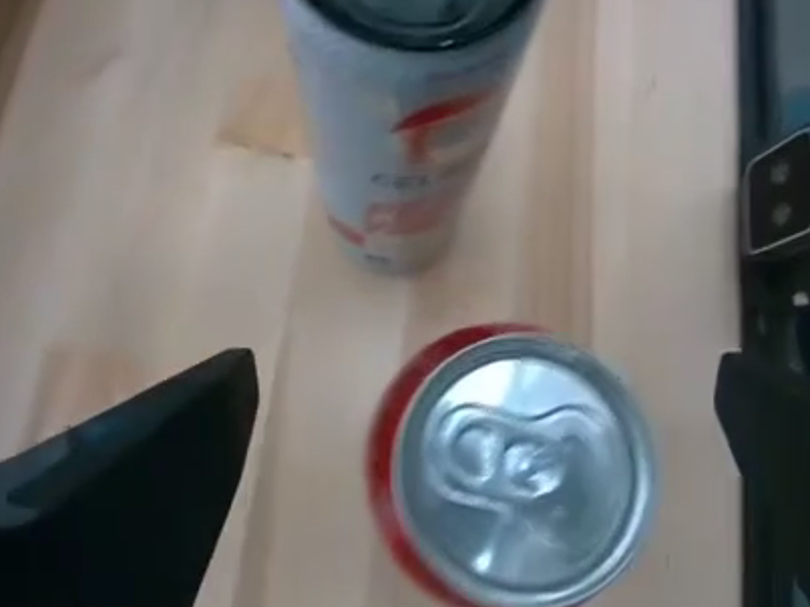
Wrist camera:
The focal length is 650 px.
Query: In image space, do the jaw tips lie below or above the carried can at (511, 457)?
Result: above
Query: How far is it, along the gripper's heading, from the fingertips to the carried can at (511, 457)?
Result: 1.7cm
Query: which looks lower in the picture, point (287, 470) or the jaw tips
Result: point (287, 470)
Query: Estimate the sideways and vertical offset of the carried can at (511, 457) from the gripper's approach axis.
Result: 0.7cm to the right / 2.8cm down
